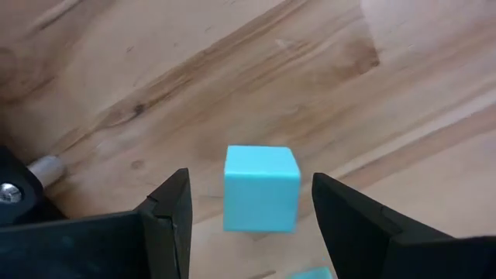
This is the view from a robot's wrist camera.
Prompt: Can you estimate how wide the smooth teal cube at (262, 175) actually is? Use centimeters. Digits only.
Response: 2.9

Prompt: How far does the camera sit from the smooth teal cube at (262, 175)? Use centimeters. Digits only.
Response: 9.7

